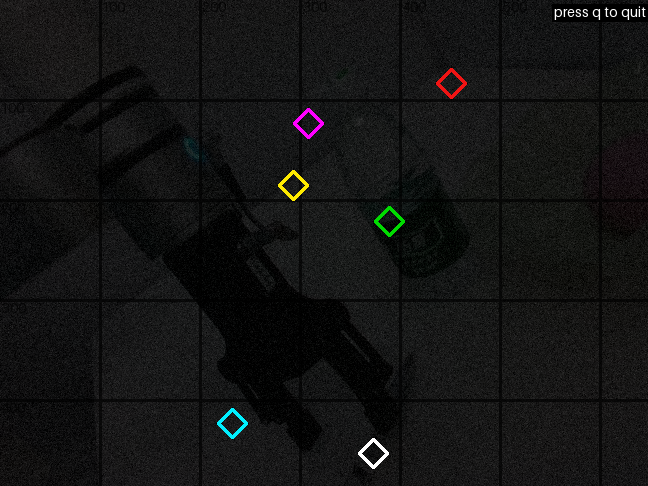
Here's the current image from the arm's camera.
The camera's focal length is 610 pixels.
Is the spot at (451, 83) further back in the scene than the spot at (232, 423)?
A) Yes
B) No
A)

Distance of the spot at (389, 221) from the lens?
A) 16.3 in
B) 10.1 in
A)

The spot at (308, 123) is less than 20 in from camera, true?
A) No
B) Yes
A)

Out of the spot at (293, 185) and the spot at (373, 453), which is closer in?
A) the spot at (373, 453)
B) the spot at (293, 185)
A)

